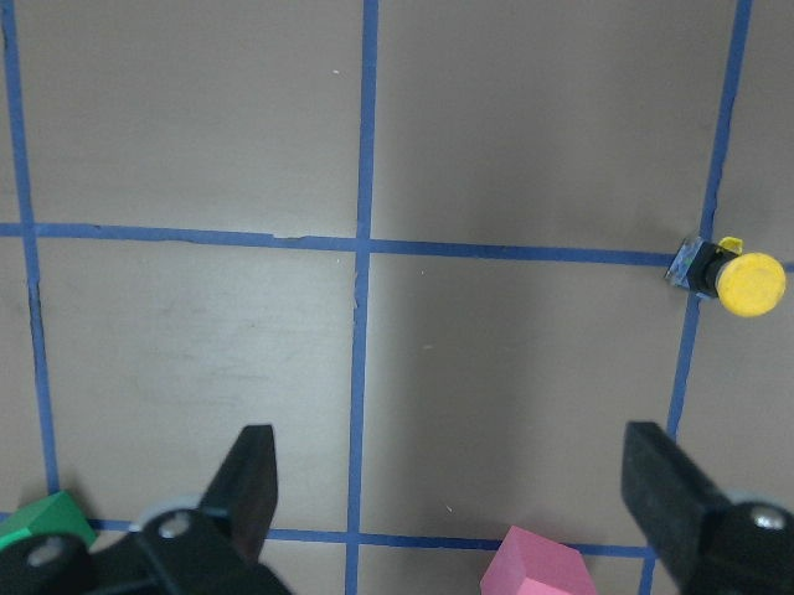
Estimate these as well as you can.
the pink cube at [534, 564] z-depth = 0.419 meters
the pink cube at [534, 564] left/right of gripper = right
